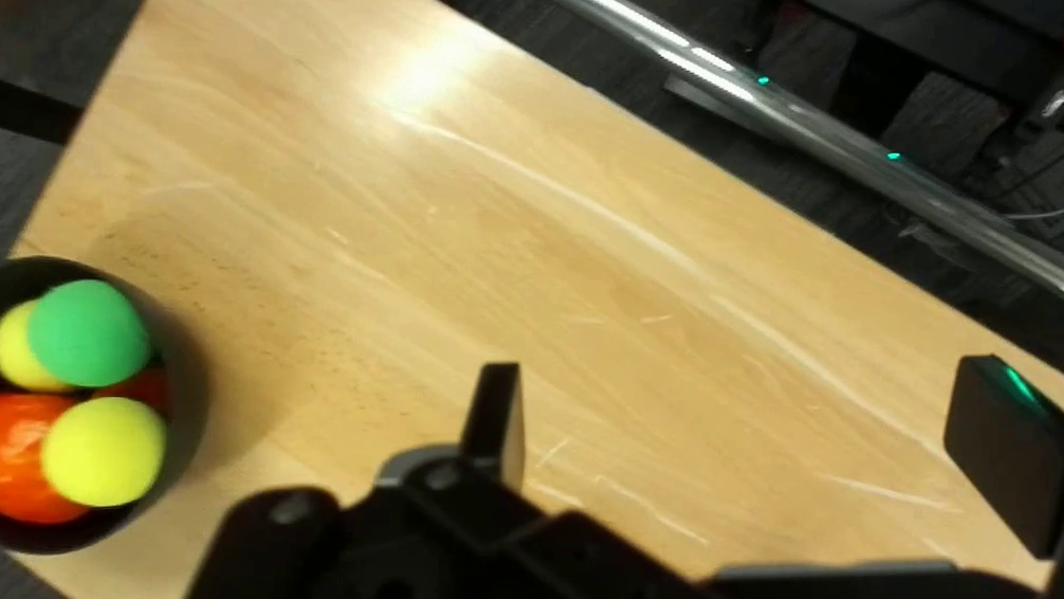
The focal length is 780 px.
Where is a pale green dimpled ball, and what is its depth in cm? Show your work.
Pixel: (88, 333)
Edges: (61, 284), (111, 384)
Size in pixels = √((111 − 61)² + (384 − 284)²) = 112 px
True size ≈ 6.0 cm
Depth = focal length × true size ÷ size in pixels = 780 × 6.0 ÷ 112 = 41.8 cm
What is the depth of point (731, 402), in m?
0.459
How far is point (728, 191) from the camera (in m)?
0.454
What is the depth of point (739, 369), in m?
0.457
